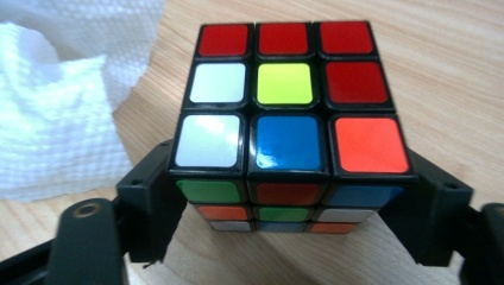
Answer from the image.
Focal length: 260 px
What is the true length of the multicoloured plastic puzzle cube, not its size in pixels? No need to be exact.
7 cm
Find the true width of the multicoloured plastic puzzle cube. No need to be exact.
5 cm
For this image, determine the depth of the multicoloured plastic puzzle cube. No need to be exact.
5 cm
